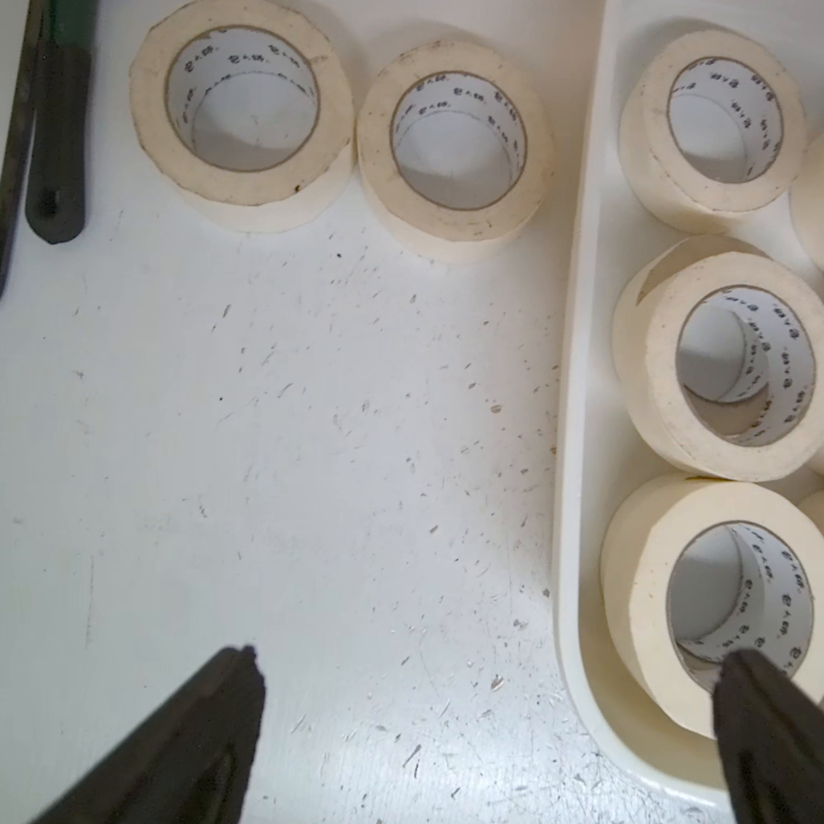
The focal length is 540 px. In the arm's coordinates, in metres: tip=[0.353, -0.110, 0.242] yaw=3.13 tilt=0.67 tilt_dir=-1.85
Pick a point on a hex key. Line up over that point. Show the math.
Hex key: at (14, 166)
Going straight down, the gripper lands at: (411, 532)
Error right in the image: about -0.225 m
Error up in the image: about 0.190 m
Image right, in the arm's axes = (cos(yaw), sin(yaw)) = (cos(3.13), sin(3.13)) = (-1.000, 0.012)
Image up, in the arm's axes = (-sin(yaw), cos(yaw)) = (-0.012, -1.000)
Move = error right * image right + error up * image up = -0.225 * (-1.000, 0.012) + 0.190 * (-0.012, -1.000) = (0.223, -0.193) m
Target = tip + move = (0.353, -0.110) + (0.223, -0.193) = (0.576, -0.303) m
Distance to move = sqrt(0.223^2 + (-0.193)^2) = 0.295 m
Lined up to begin with (within 0.02 m)? 0.295 >= 0.02, so no
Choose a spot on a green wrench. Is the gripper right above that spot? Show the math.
Green wrench: at (75, 18)
Going straight down, the gripper lands at: (411, 532)
Error right in the image: about -0.199 m
Error up in the image: about 0.273 m
Image right, in the arm's axes = (cos(yaw), sin(yaw)) = (cos(3.13), sin(3.13)) = (-1.000, 0.012)
Image up, in the arm's axes = (-sin(yaw), cos(yaw)) = (-0.012, -1.000)
Move = error right * image right + error up * image up = -0.199 * (-1.000, 0.012) + 0.273 * (-0.012, -1.000) = (0.196, -0.275) m
Target = tip + move = (0.353, -0.110) + (0.196, -0.275) = (0.549, -0.385) m
Distance to move = sqrt(0.196^2 + (-0.275)^2) = 0.338 m
Lined up (within 0.02 m)? 0.338 >= 0.02, so no
